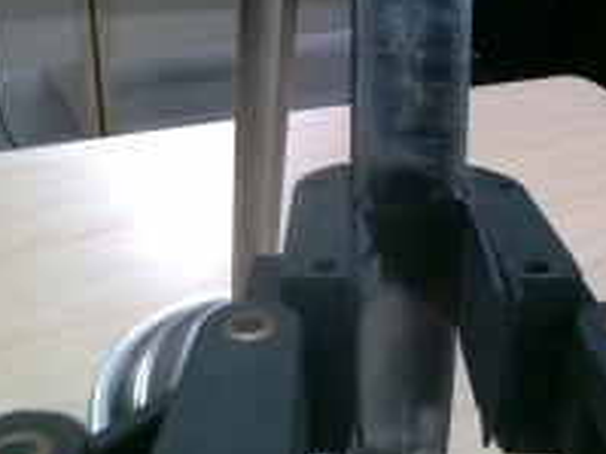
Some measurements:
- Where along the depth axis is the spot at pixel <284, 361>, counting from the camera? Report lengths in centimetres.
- 6.6 cm
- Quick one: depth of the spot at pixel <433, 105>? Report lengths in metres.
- 0.089 m
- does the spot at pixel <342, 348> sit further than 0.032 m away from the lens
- yes
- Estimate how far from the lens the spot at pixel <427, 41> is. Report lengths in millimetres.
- 87 mm
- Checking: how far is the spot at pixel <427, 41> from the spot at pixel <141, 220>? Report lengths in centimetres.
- 37.1 cm
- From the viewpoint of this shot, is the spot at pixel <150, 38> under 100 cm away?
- no
